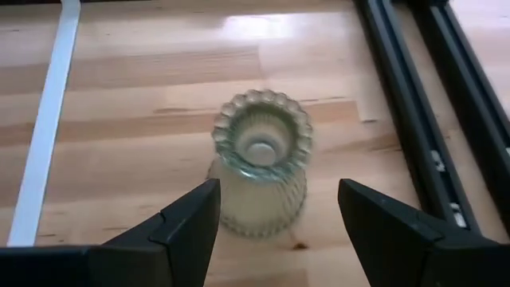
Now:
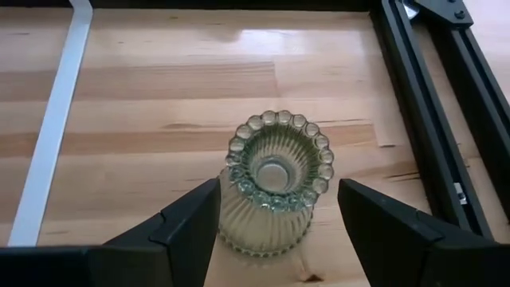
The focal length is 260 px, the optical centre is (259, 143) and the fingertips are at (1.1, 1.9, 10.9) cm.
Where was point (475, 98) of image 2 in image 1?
[454, 71]
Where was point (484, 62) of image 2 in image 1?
[462, 35]
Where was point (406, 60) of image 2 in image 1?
[385, 38]
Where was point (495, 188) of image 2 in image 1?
[474, 157]
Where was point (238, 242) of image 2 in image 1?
[232, 221]
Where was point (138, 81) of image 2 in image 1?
[127, 70]
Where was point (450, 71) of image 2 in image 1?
[430, 46]
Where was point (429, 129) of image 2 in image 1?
[409, 104]
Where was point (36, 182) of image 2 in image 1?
[35, 168]
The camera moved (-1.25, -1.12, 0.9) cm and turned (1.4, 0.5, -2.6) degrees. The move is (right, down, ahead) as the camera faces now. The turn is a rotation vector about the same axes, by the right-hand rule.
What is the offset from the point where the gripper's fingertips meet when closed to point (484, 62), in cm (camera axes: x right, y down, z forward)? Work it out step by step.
Same point in image 1: (462, 35)
Lens distortion: small
Without the rotation = (462, 35) rotated by (-1.4, -0.5, 2.6) degrees = (461, 52)
Disparity in x = 461 - 484 = -23 px
Pixels from centre = 461 - 259 = 202 px
Depth = (focal length * move right - pixels from centre * move ahead) / disparity = (260 * (-1.25) - 202 * 0.9) / (-23) = (-325 - 181.8) / (-23) = -506.8 / (-23) = 22.0 cm
Right of the camera ≈ 19.3 cm
Down from the camera ≈ -7.0 cm
Offset = (right, down, depth) - fingertips = (19.3, -7.0, 22.0) - (1.1, 1.9, 10.9) = (18.2, -8.9, 11.1) cm
Between the fingers? no
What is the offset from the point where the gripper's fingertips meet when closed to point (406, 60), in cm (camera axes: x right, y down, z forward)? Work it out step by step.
Same point in image 1: (385, 38)
Lens distortion: small
Without the rotation = (385, 38) rotated by (-1.4, -0.5, 2.6) degrees = (385, 51)
Disparity in x = 385 - 406 = -21 px
Pixels from centre = 385 - 259 = 126 px
Depth = (focal length * move right - pixels from centre * move ahead) / disparity = (260 * (-1.25) - 126 * 0.9) / (-21) = (-325 - 113.4) / (-21) = -438.4 / (-21) = 20.9 cm
Right of the camera = (x - centre x) * depth / focal length = (406 - 259) * 20.9 / 260 = 11.8 cm
Down from the camera = (y - centre y) * depth / focal length = (60 - 143) * 20.9 / 260 = -6.7 cm
Offset = (right, down, depth) - fingertips = (11.8, -6.7, 20.9) - (1.1, 1.9, 10.9) = (10.7, -8.6, 10.0) cm
Between the fingers? no
